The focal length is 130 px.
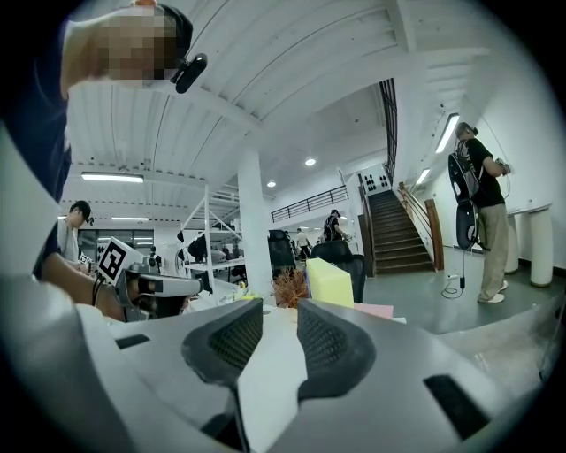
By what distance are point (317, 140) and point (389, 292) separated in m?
5.877

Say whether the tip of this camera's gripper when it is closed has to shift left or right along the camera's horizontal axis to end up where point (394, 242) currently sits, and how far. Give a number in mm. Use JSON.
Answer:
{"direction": "right", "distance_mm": 2682}

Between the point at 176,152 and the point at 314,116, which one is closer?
the point at 176,152

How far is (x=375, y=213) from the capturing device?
410.7 cm

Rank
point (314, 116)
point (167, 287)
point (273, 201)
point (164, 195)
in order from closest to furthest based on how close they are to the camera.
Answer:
1. point (167, 287)
2. point (164, 195)
3. point (314, 116)
4. point (273, 201)

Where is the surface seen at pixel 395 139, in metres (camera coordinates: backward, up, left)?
(-2.441, 2.317, -2.892)

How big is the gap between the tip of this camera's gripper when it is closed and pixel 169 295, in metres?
0.182

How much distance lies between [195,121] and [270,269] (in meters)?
2.203

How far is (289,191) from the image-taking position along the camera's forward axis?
7964 millimetres

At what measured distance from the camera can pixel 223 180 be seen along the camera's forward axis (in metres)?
2.532

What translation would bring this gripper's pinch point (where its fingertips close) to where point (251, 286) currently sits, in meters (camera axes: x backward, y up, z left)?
(-1.466, -0.660, 0.391)

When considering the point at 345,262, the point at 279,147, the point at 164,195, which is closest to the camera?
the point at 345,262

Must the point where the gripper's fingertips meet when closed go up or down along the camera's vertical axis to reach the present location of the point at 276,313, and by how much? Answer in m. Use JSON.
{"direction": "down", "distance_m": 0.432}

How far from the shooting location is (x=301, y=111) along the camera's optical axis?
1.275m

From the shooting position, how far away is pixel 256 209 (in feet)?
5.545

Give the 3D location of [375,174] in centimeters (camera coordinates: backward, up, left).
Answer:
(-620.7, 300.1, -506.0)

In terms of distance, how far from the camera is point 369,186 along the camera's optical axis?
21.264ft

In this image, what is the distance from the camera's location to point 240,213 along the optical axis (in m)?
1.724

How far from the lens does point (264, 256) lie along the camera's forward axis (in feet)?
5.445

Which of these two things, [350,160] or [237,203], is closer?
[237,203]

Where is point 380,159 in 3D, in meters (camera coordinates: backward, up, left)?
(-5.532, 3.585, -5.010)

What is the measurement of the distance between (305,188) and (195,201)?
576.7 cm

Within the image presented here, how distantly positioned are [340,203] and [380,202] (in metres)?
1.975

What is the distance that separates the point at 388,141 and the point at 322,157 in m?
3.350

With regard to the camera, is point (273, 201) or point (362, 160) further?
point (273, 201)

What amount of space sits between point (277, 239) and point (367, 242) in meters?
1.782

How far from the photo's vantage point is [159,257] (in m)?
3.929
